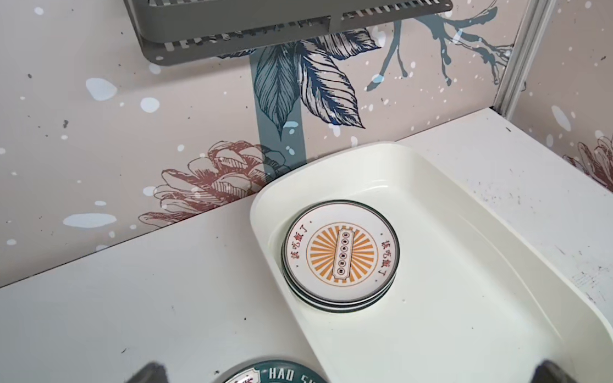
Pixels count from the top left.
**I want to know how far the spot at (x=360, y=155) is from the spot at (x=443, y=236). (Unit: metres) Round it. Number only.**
0.19

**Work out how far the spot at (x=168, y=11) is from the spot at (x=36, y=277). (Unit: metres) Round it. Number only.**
0.47

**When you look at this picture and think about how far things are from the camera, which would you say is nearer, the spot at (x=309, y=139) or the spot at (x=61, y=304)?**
spot at (x=61, y=304)

